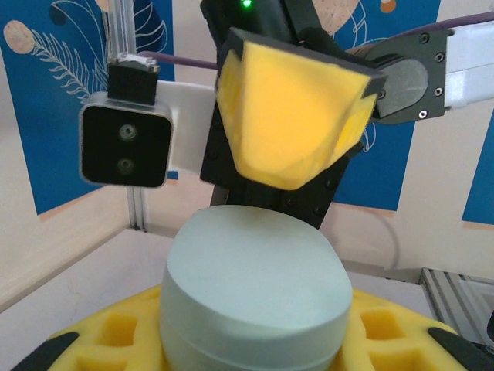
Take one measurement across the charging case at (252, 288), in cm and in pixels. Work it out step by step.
Real size: about 4.1 cm
Edge pixels: (161, 288), (351, 288)
Size in pixels = 351 - 161 = 190 px
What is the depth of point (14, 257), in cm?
53.3
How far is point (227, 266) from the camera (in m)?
0.064
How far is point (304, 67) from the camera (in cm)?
7.3
